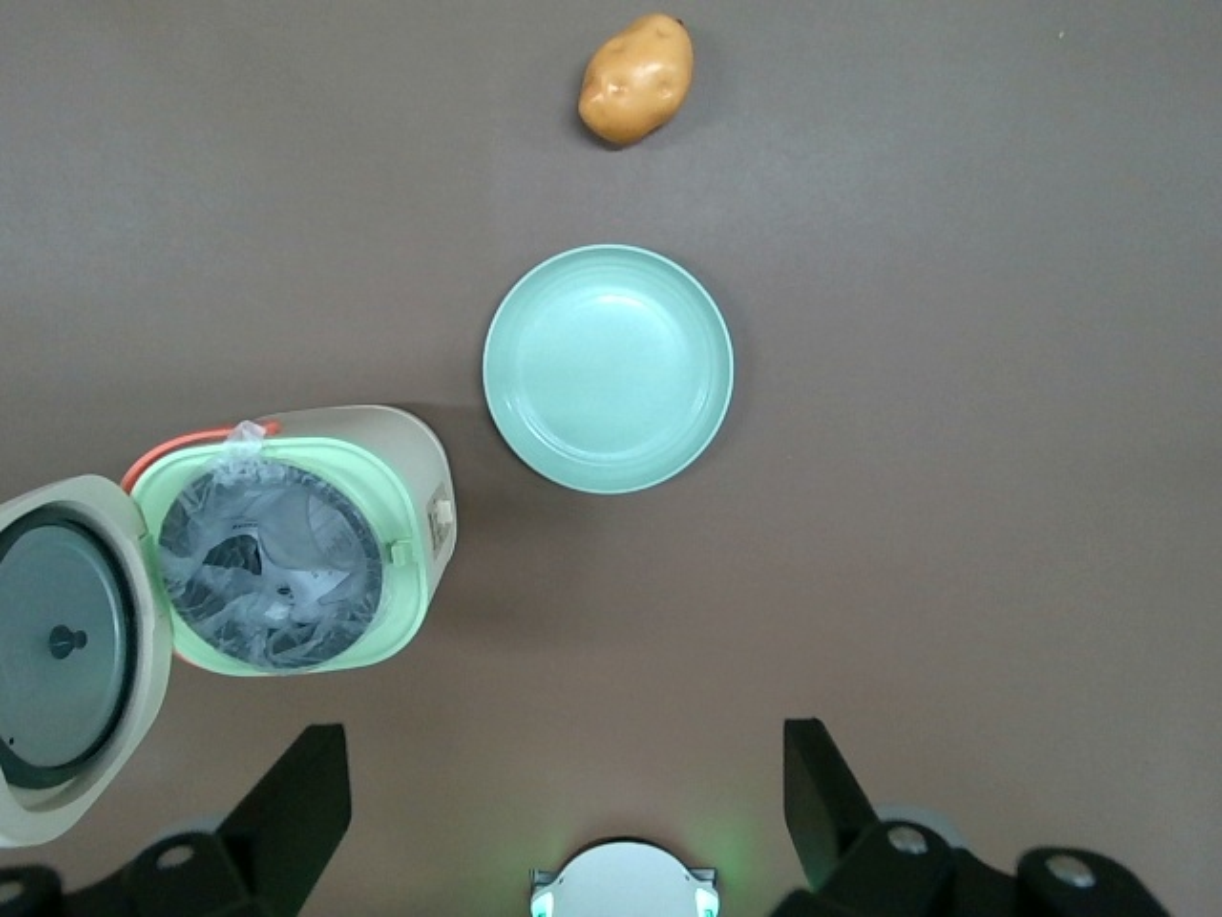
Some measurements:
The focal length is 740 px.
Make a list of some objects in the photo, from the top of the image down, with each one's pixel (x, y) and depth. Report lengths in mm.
- brown potato: [640, 77]; 504 mm
- turquoise plate: [610, 367]; 603 mm
- white trash can: [321, 539]; 461 mm

